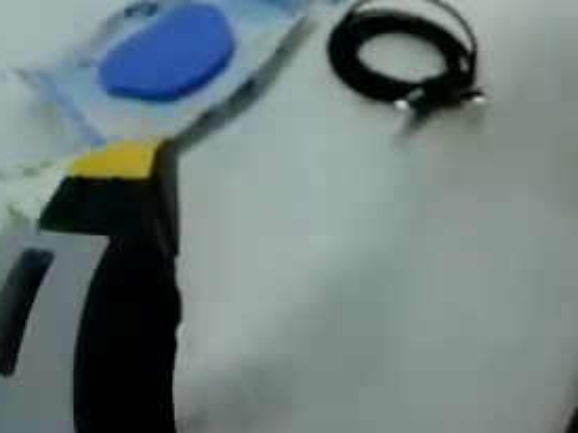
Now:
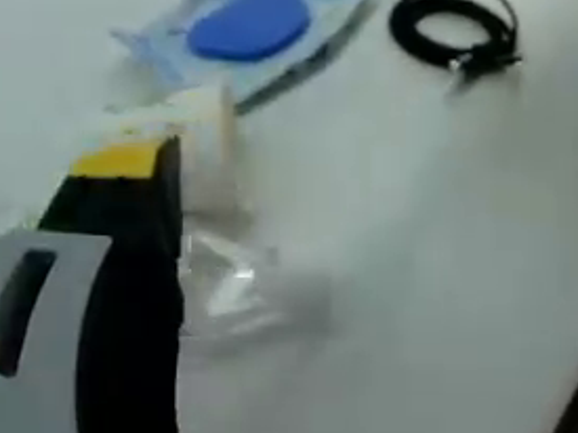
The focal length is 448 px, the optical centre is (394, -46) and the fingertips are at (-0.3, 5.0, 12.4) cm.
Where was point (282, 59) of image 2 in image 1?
[201, 98]
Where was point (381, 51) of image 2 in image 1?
[318, 83]
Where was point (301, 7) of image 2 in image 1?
[226, 32]
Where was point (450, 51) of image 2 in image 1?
[398, 85]
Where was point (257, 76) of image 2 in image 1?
[171, 120]
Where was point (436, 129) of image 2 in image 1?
[380, 177]
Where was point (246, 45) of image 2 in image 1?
[162, 81]
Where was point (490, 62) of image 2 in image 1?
[445, 96]
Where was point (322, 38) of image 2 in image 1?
[248, 71]
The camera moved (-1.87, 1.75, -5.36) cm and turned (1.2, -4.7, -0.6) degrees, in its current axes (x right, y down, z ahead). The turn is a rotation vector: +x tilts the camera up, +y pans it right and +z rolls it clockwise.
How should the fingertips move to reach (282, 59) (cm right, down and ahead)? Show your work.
Match in image 1: (201, 98)
Lens distortion: too large to triangulate
Depth by eye ≈ 30.9 cm
Right of the camera ≈ -8.0 cm
Down from the camera ≈ 7.6 cm
From the fingertips = (right, down, depth) - fingertips = (-8.0, 7.6, 30.9) - (-0.3, 5.0, 12.4) = (-7.7, 2.6, 18.5) cm
Between the fingers? no
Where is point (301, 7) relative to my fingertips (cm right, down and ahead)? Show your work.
Match in image 1: (226, 32)
Lens distortion: too large to triangulate
Depth by eye ≈ 36.5 cm
Right of the camera = (x - centre x) × depth / focal length = (301 - 394) × 36.5 / 448 = -7.6 cm
Down from the camera = (y - centre y) × depth / focal length = (7 - (-46)) × 36.5 / 448 = 4.3 cm
From the fingertips = (right, down, depth) - fingertips = (-7.6, 4.3, 36.5) - (-0.3, 5.0, 12.4) = (-7.3, -0.7, 24.1) cm
Between the fingers? no
